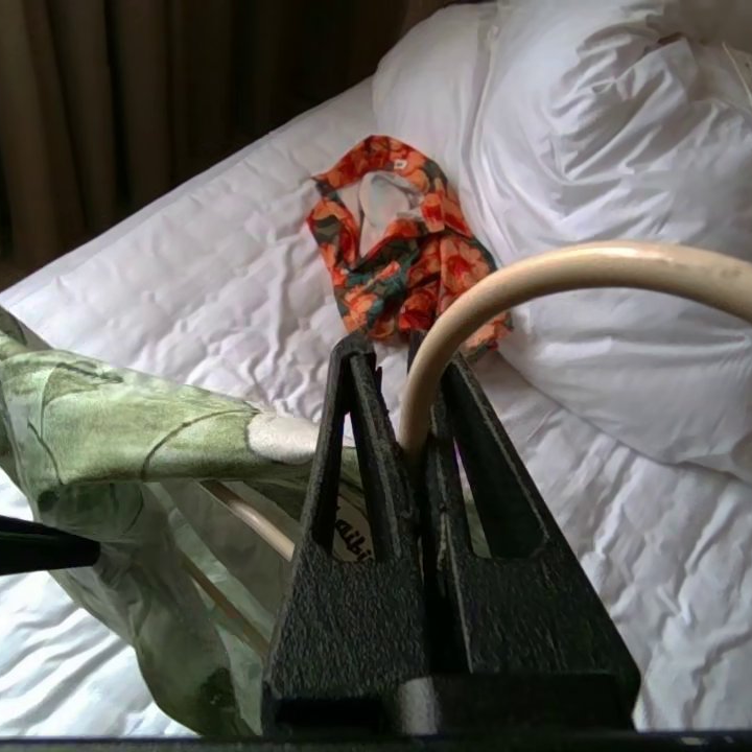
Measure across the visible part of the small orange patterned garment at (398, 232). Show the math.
Real size ≈ 22.3 cm
Endpoints: (330, 273), (456, 199)
Size in the image = √((456 - 330)² + (273 - 199)²) = 146 px
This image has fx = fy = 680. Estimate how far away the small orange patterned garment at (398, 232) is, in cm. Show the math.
Distance = focal length · real size / size in the image = 680 · 22.3 / 146 = 103.9 cm
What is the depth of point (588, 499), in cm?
90.8
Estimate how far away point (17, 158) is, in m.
1.583
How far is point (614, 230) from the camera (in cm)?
89.3
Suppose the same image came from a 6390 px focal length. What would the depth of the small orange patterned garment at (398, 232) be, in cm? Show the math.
Distance = focal length · real size / size in the image = 6390 · 22.3 / 146 = 976.0 cm
